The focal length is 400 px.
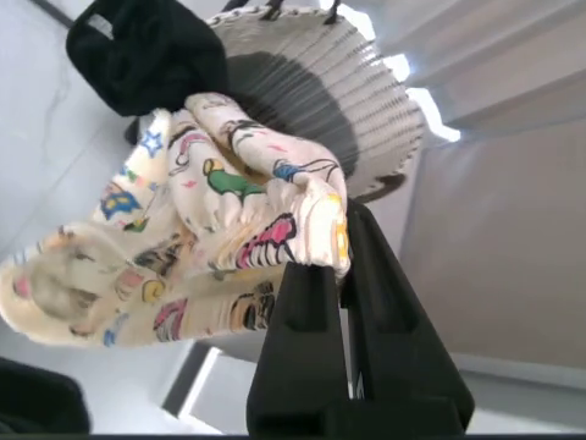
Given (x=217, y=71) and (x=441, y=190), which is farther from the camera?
(x=441, y=190)

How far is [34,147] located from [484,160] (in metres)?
1.301

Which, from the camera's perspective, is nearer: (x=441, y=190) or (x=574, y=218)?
(x=574, y=218)

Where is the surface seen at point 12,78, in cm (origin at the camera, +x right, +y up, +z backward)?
(-54.3, 27.3, -76.2)

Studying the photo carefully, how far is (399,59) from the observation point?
126.9 cm

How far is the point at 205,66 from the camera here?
472 millimetres

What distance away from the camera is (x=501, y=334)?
3.342 ft

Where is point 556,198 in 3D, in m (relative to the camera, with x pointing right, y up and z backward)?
(0.759, 0.062, -1.107)

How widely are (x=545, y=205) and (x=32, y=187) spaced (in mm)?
1286

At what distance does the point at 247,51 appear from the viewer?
0.692 metres

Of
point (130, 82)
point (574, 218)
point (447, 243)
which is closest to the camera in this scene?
point (130, 82)

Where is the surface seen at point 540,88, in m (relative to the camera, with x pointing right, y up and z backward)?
(0.754, 0.400, -1.169)

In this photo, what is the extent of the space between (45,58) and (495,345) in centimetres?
124.4

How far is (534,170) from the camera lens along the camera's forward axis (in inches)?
47.16

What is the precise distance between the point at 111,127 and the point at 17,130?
0.171m

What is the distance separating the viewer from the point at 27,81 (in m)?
0.776

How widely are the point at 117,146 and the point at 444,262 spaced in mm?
991

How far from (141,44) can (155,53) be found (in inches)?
0.86

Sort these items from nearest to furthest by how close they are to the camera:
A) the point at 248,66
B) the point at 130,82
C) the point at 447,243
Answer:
the point at 130,82, the point at 248,66, the point at 447,243

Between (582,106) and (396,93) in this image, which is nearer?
(396,93)

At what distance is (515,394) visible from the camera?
935mm

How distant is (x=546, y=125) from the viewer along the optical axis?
1245 mm

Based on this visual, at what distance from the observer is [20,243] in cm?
73.9
